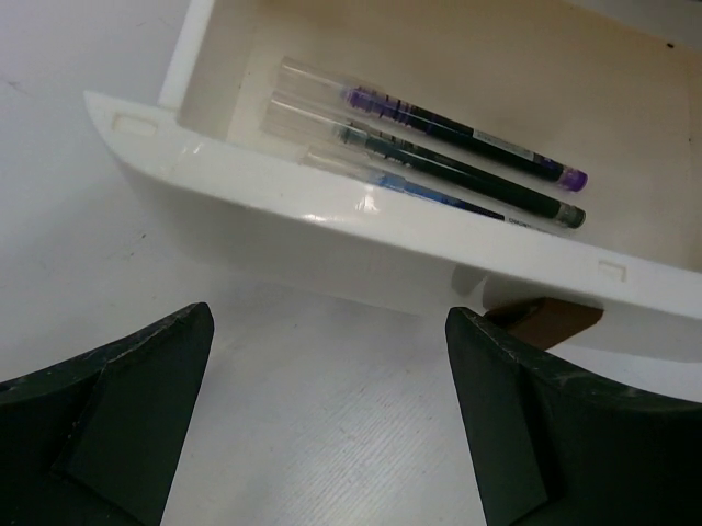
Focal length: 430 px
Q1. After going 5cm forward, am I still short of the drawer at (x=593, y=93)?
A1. yes

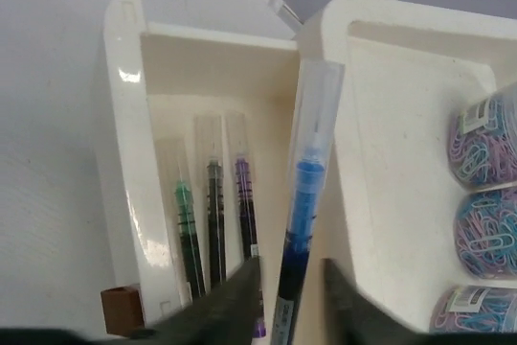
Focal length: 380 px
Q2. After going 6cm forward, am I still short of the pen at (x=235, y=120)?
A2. yes

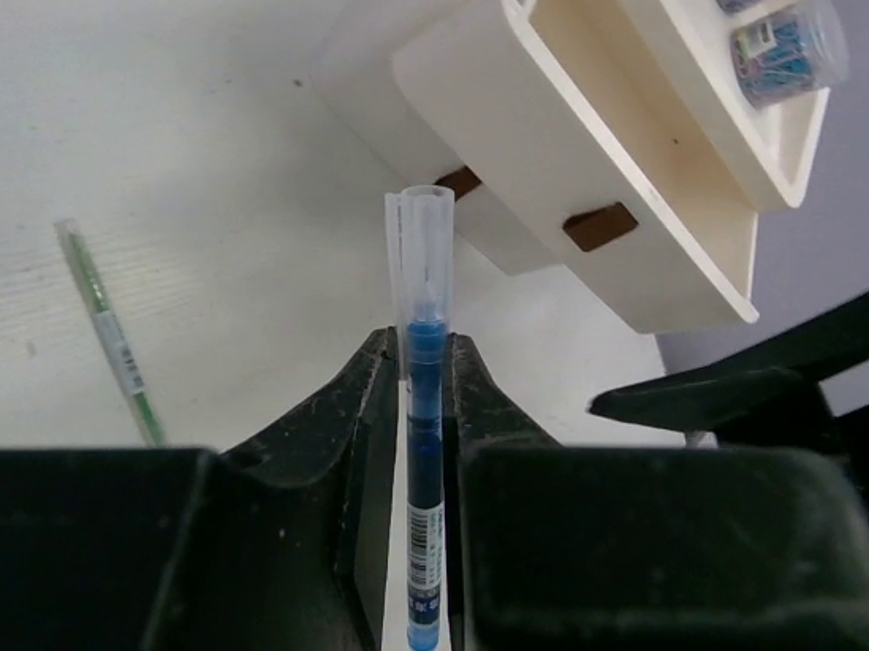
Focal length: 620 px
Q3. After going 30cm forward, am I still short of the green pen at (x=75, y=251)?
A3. no

